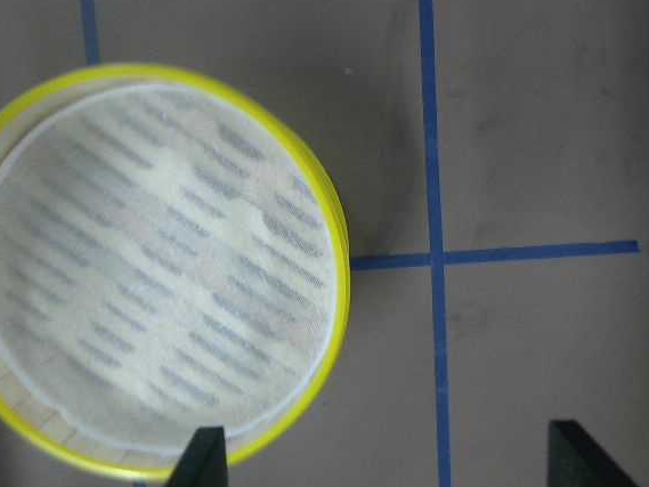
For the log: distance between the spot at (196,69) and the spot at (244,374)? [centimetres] 21.8
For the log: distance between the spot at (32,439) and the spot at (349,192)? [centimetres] 24.8
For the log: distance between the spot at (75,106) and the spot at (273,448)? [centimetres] 28.8
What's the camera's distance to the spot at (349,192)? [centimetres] 39.1
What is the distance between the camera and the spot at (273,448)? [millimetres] 424
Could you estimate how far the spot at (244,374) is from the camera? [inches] 12.7
